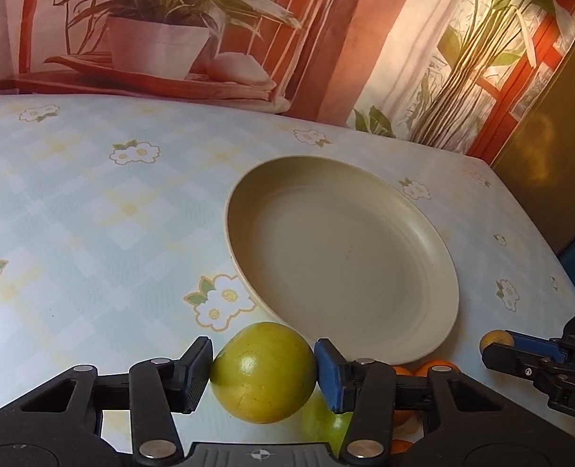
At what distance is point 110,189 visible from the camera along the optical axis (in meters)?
0.249

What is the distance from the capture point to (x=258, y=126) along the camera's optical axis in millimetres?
380

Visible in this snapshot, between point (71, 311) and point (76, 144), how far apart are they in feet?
0.558

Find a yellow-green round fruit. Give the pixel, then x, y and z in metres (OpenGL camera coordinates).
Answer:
(264, 370), at (-0.008, -0.049, -0.120)

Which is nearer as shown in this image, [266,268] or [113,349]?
[113,349]

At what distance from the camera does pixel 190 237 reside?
24.4 centimetres

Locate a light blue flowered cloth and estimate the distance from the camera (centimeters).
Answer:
(33, 235), 19.9 centimeters

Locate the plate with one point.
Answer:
[339, 264]

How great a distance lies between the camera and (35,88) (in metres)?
0.391

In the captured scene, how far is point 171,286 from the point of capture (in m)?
0.213

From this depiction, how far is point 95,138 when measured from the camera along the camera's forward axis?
0.934 ft

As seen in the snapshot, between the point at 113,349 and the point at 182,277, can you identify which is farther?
the point at 182,277

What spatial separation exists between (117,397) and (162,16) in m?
0.449

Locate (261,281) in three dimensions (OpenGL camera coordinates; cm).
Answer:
(-1.7, -3.1, -22.9)

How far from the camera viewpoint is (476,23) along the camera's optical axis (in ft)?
1.467

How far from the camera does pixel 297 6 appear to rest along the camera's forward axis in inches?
15.85

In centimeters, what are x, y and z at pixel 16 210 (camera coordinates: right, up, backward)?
(-20.0, 2.2, -20.6)

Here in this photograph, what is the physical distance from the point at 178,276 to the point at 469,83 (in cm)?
59.8

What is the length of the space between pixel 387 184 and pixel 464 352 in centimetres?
16.6
